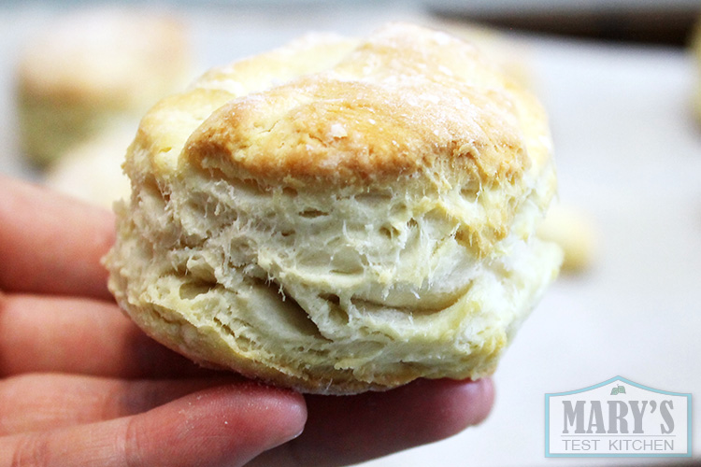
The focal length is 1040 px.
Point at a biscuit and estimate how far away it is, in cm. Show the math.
Location: (341, 215)
Opposite edges: (109, 252), (554, 181)
Size in the image = √((554 - 109)² + (252 - 181)²) = 451 px
True size ≈ 6.5 cm
Depth = focal length × true size / size in the image = 1040 × 6.5 / 451 = 15.0 cm
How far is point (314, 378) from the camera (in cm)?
15.4
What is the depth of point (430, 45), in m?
0.17
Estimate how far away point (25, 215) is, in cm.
20.8
